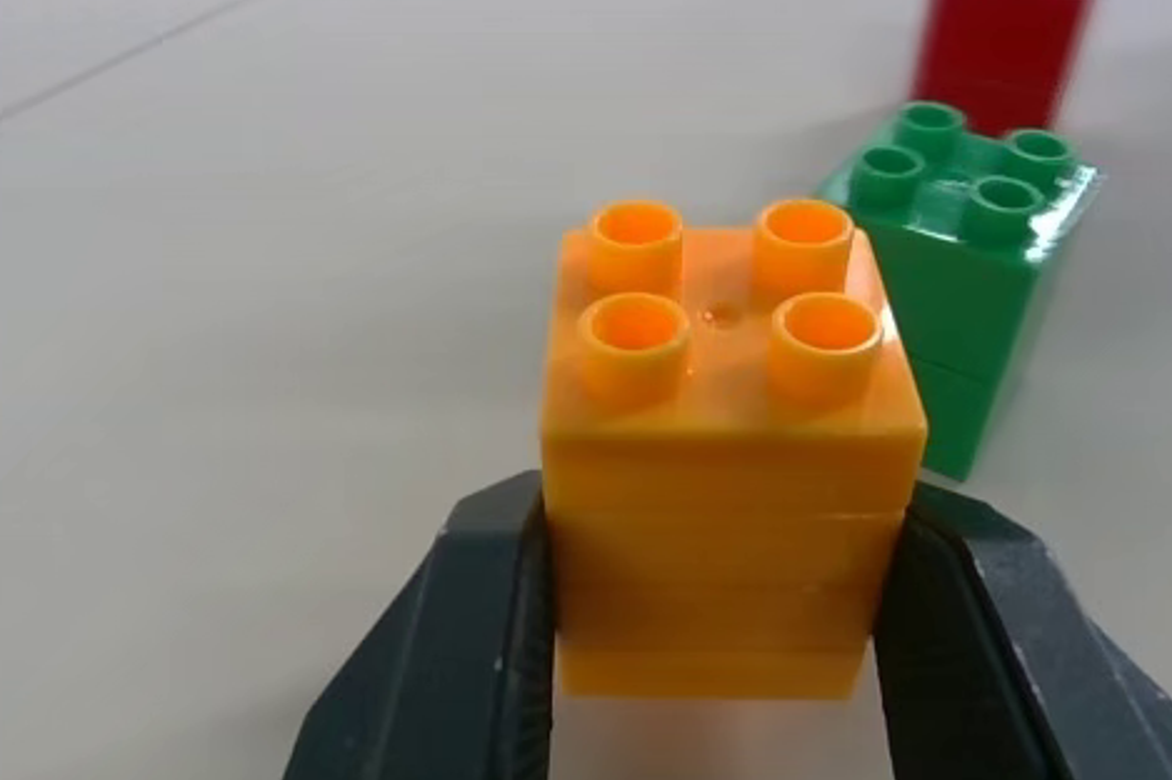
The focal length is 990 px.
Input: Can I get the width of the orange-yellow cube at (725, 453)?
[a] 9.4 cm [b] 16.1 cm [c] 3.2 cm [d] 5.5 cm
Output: [c] 3.2 cm
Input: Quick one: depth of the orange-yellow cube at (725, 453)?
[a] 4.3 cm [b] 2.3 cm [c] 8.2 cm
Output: [c] 8.2 cm
